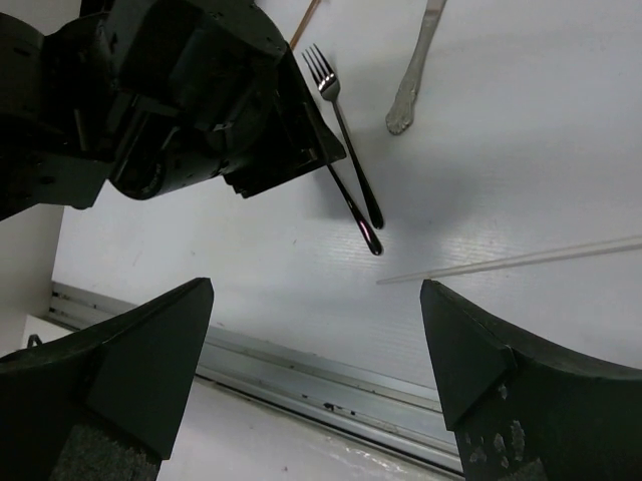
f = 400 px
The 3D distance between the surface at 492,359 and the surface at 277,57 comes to 15.8cm.
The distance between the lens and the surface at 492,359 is 8.4cm.
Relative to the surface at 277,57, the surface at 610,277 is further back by 8.1cm.
